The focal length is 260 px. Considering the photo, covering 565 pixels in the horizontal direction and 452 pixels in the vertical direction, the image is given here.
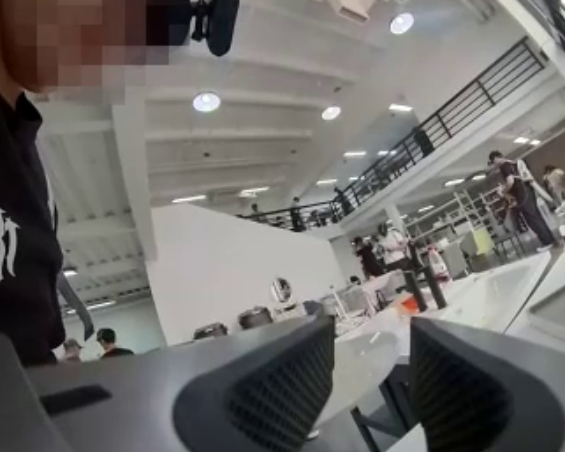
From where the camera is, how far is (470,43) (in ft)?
12.617

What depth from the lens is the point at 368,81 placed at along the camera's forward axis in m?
5.496

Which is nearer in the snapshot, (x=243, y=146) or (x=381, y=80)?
(x=381, y=80)

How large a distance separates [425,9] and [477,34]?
1324mm

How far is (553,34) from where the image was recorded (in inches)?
79.26

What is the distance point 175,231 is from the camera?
4885 mm

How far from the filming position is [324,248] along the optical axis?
6.721m

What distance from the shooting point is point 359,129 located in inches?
238.69

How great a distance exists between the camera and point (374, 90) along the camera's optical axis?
548.5cm

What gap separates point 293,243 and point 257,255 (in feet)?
3.356

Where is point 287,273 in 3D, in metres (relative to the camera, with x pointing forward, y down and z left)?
(5.818, 1.017, -0.095)

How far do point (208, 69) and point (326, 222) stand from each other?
184.07 inches

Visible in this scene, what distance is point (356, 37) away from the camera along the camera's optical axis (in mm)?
4459

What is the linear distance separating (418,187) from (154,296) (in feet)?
18.928

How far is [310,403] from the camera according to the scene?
0.313ft

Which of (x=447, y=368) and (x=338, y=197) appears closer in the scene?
(x=447, y=368)

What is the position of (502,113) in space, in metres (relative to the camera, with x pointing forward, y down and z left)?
(3.789, -2.242, -4.311)

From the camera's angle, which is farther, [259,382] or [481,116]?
[481,116]

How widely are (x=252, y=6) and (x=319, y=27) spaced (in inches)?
52.55

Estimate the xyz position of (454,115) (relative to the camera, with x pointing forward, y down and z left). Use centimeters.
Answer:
(463.0, -242.8, -367.6)

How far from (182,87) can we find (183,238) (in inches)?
109.66

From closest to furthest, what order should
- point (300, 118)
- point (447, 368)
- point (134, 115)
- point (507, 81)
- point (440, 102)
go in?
point (447, 368), point (134, 115), point (507, 81), point (440, 102), point (300, 118)

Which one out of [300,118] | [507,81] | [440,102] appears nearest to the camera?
[507,81]
